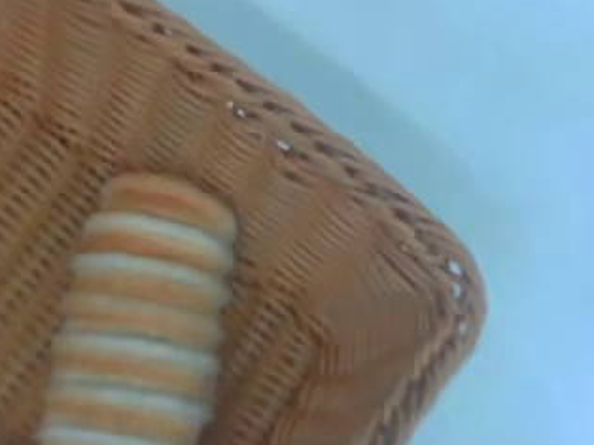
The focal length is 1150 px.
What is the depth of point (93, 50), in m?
0.426
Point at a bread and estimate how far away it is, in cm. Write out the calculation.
Pixel: (129, 396)
Edge pixels: (51, 352), (217, 379)
Size in pixels = sqrt((217 - 51)^2 + (379 - 352)^2) = 168 px
Real size ≈ 6.3 cm
Depth = focal length * real size / size in pixels = 1150 * 6.3 / 168 = 43.1 cm
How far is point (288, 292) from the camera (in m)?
0.467
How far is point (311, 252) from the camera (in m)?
0.445
